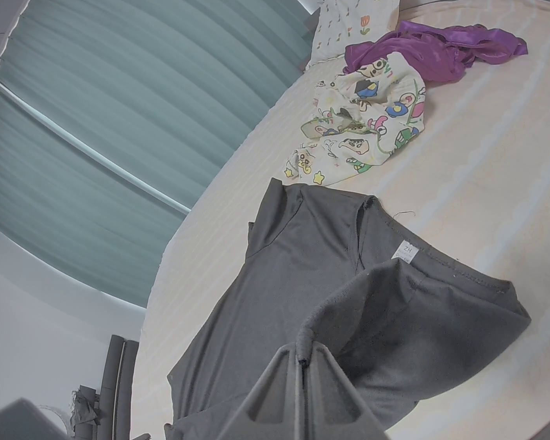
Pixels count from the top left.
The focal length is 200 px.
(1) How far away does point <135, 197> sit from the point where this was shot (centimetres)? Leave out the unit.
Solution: 154.7
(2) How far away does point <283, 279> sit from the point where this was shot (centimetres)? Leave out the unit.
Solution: 28.7
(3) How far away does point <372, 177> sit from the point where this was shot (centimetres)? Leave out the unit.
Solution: 26.3
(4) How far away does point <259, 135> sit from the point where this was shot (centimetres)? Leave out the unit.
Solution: 96.1
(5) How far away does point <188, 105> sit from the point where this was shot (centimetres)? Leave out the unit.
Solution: 131.8
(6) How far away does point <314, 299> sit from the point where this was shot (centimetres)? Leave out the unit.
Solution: 22.7
